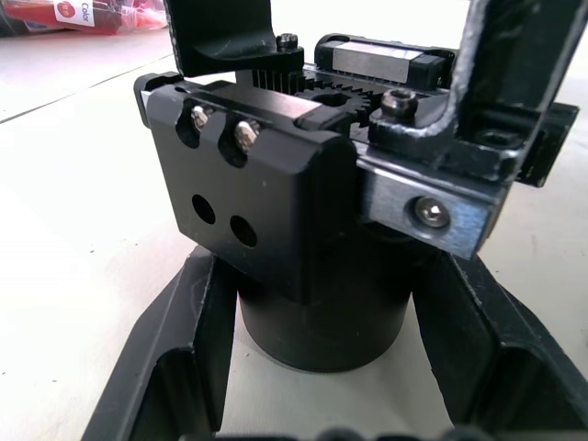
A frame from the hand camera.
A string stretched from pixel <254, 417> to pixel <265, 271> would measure 1.8 inches.
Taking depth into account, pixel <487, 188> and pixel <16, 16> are 18.2 inches apart.
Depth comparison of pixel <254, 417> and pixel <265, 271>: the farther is pixel <254, 417>.
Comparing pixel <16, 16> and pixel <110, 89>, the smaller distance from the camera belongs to pixel <110, 89>.
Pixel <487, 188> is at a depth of 2.0 inches.
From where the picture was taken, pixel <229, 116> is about 2.2 inches away.
